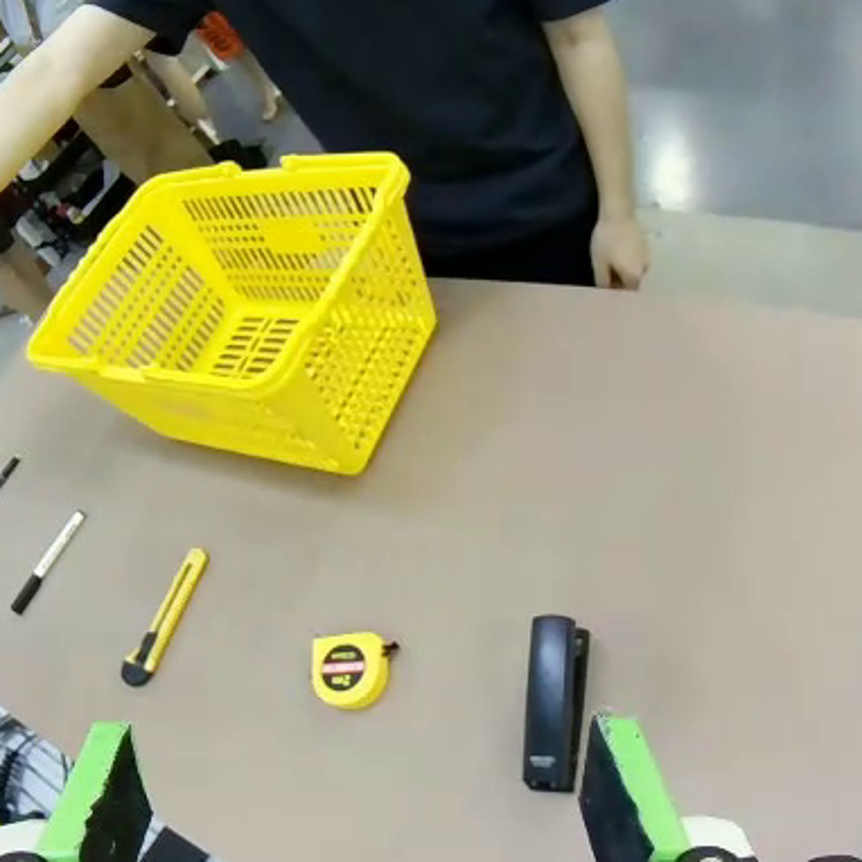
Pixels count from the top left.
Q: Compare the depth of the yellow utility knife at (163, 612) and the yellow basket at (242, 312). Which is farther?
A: The yellow basket.
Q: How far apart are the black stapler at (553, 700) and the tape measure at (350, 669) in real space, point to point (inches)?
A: 6.8 inches.
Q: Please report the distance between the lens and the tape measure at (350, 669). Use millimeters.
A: 622 millimeters.
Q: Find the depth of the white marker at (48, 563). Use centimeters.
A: 87.9 centimeters.
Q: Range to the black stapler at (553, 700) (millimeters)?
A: 513 millimeters.
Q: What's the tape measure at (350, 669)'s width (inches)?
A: 2.4 inches.
